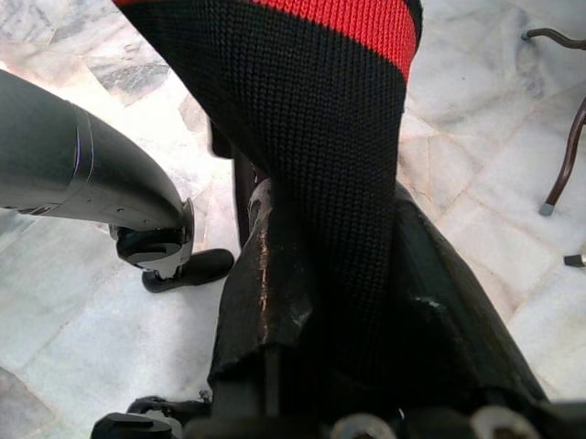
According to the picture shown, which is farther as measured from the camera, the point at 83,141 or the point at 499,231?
the point at 499,231

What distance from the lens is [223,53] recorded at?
6.1 centimetres

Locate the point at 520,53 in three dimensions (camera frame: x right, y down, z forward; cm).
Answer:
(60.4, -43.0, 98.0)

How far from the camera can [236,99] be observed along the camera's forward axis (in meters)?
0.063

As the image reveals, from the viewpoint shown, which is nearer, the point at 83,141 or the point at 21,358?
the point at 83,141

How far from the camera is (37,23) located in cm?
105.0

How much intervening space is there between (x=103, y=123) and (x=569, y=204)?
932 mm

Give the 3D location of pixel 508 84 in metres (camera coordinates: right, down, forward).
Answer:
(0.547, -0.332, 0.936)

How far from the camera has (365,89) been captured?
0.061m

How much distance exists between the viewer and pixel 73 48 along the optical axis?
100.5 cm

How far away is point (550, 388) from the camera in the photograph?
685 millimetres

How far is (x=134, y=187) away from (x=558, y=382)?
2.663 feet

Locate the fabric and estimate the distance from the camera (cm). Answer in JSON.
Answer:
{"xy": [330, 165], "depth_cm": 5.9}

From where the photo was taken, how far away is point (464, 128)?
886 mm

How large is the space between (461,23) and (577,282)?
0.733 metres

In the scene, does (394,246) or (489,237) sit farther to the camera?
(489,237)

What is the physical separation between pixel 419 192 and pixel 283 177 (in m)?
0.814

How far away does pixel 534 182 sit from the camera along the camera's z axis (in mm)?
834
